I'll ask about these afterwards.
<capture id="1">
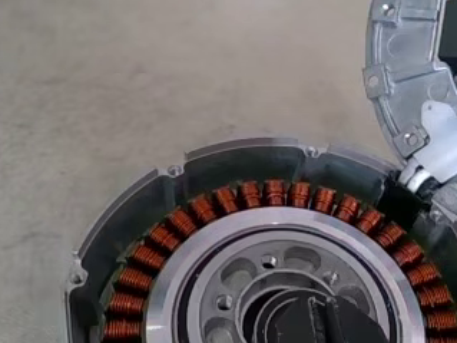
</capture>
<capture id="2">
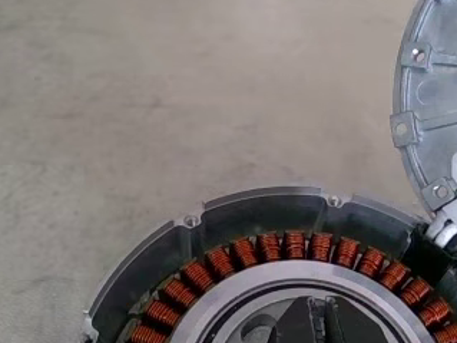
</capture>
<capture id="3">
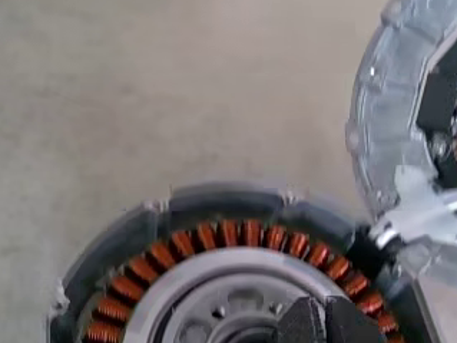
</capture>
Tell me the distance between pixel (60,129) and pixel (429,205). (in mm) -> around 107 millimetres
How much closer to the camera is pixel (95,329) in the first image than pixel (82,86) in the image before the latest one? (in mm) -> 67 millimetres
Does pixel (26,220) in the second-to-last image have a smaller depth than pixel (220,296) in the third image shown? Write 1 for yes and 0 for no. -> 0
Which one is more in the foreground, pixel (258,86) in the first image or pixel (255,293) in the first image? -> pixel (255,293) in the first image
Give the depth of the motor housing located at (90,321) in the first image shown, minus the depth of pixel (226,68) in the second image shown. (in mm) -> -75 millimetres
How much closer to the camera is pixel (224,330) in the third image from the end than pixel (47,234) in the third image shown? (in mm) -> 39 millimetres
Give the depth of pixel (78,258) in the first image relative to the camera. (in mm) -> around 111 millimetres
